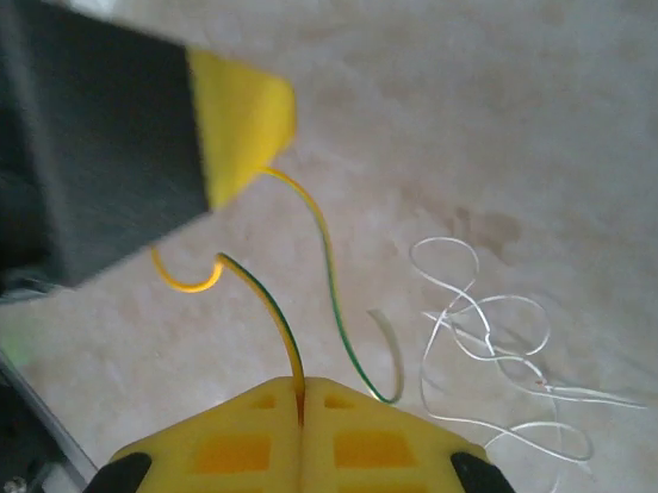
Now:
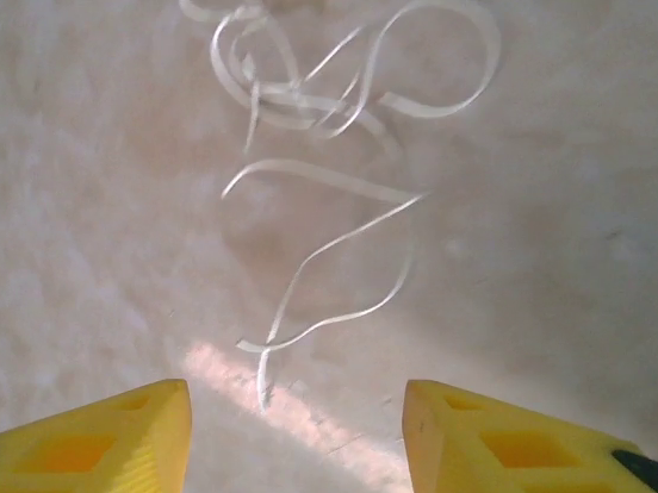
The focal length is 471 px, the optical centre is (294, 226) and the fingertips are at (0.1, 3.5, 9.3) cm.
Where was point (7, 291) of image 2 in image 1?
[196, 393]
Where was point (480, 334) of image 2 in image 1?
out of view
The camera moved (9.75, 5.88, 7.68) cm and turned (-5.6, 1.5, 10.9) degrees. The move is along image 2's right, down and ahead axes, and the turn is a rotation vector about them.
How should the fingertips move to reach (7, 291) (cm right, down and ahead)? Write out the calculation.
Same point in image 1: (196, 393)
Lens distortion: small
With the camera's turn undone = (196, 393) rotated by (5.6, -1.5, -10.9) degrees = (215, 360)
Disparity in x = 215 - 7 = 208 px
Pixels from centre = 215 - 294 = -79 px
Depth = (focal length * move right - pixels from centre * move ahead) / disparity = (471 * 9.75 - (-79) * 7.68) / 208 = (4592.25 - (-606.72)) / 208 = 5198.97 / 208 = 25.0 cm
Right of the camera ~ -15.4 cm
Down from the camera ~ 3.5 cm
From the fingertips = (right, down, depth) - fingertips = (-15.4, 3.5, 25.0) - (0.1, 3.5, 9.3) = (-15.5, 0.0, 15.7) cm
Between the fingers? no
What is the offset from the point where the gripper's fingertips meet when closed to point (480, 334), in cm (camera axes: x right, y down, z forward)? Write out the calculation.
Same point in image 1: out of view, so can't triangulate
Depth by eye ~ 16.2 cm
Right of the camera = (x - centre x) * depth / focal length = (480 - 294) * 16.2 / 471 = 6.4 cm
Down from the camera = (y - centre y) * depth / focal length = (334 - 226) * 16.2 / 471 = 3.7 cm
From the fingertips = (right, down, depth) - fingertips = (6.4, 3.7, 16.2) - (0.1, 3.5, 9.3) = (6.3, 0.2, 6.9) cm
Between the fingers? no
